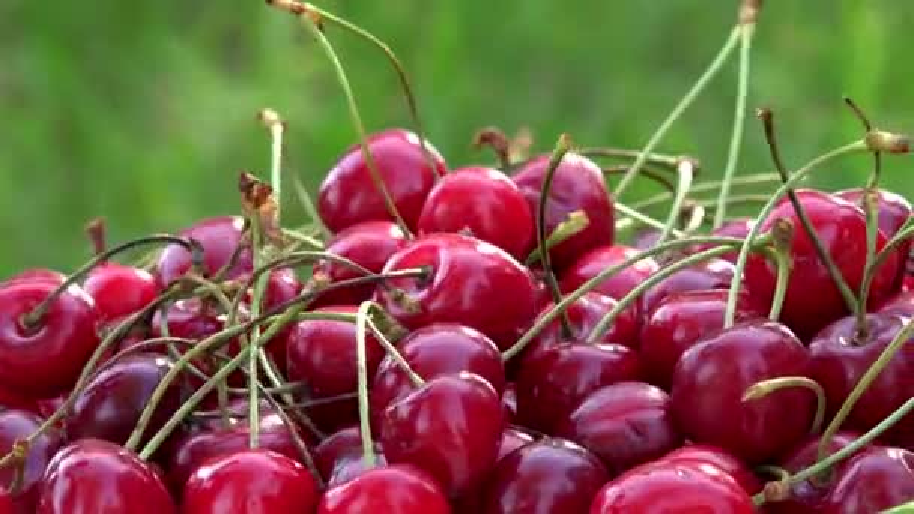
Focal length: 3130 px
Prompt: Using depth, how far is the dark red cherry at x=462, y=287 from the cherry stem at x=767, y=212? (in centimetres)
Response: 4.9 cm.

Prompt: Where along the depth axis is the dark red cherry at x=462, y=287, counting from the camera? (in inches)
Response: 19.2 in.

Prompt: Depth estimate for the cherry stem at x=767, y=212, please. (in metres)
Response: 0.483 m.

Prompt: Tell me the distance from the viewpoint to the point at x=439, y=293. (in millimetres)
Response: 489 mm.

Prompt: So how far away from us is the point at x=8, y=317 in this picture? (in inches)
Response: 20.1 in.

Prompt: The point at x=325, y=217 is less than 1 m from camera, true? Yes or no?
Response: Yes.

